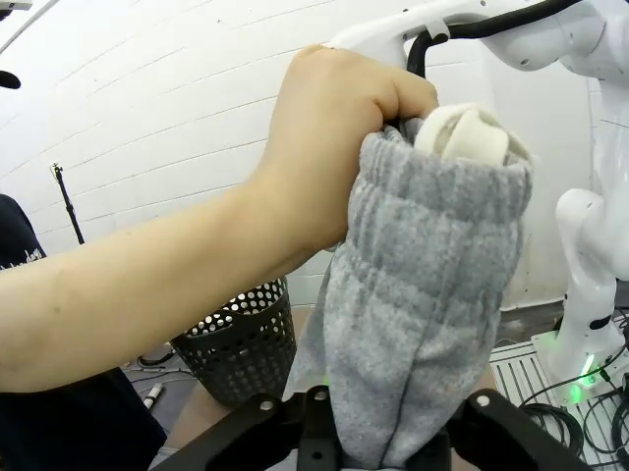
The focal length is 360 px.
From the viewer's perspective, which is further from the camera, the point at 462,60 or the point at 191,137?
the point at 191,137

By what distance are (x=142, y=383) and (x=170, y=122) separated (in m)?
1.638

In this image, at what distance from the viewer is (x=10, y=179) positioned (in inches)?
83.07

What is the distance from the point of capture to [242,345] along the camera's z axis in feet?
1.729

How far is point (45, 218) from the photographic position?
218.9 centimetres

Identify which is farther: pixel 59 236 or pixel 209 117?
pixel 59 236

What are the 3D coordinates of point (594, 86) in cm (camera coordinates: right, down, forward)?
(146.4, -80.2, 130.8)

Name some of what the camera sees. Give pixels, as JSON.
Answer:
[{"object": "grey fabric", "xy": [423, 295]}]

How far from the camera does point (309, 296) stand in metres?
2.085

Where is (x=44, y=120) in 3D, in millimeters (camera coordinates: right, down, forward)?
(-1883, -842, 1879)

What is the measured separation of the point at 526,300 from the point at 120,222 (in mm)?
2610

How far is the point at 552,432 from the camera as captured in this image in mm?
514

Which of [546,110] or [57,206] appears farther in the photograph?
[57,206]

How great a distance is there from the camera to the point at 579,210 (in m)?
0.532

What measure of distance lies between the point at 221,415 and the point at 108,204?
1.944 metres

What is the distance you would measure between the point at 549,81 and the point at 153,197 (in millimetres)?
2282

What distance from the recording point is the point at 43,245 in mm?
2305

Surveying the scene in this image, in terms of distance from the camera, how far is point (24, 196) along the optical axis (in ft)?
7.061
